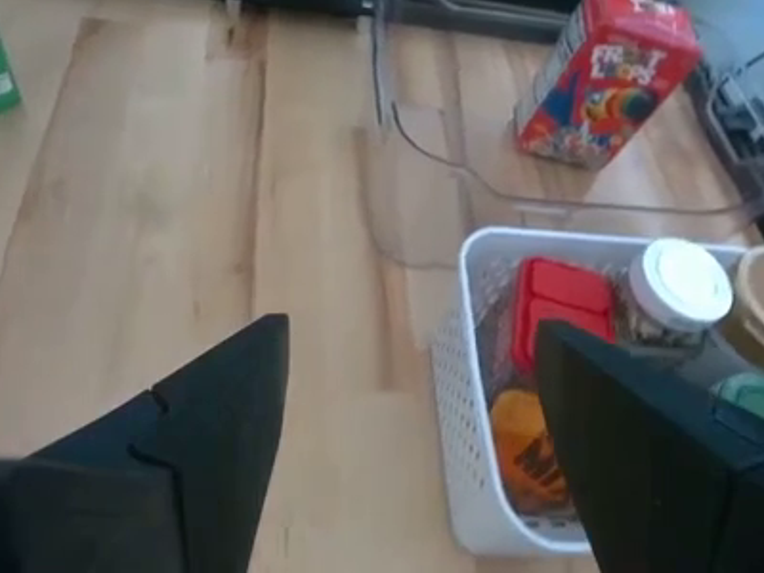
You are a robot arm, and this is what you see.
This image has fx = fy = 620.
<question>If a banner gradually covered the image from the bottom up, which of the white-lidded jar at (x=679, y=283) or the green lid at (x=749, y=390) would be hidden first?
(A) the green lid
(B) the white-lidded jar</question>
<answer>(A) the green lid</answer>
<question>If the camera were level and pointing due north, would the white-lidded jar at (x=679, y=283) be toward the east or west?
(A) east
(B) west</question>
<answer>(A) east</answer>
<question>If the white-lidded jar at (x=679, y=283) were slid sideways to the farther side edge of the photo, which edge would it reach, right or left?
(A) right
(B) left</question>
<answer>(B) left</answer>
